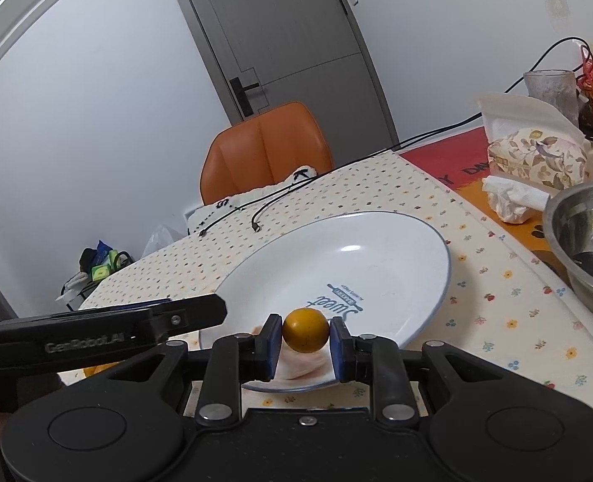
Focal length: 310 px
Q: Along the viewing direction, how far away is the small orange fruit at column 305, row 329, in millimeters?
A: 132 mm
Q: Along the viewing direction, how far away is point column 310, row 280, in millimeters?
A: 301 mm
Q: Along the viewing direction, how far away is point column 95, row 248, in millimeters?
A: 1868 mm
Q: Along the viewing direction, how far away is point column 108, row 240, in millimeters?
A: 1865 mm
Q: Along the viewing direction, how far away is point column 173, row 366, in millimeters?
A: 75 mm
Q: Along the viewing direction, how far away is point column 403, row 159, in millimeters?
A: 522 mm
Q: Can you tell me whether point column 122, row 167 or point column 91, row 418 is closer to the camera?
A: point column 91, row 418
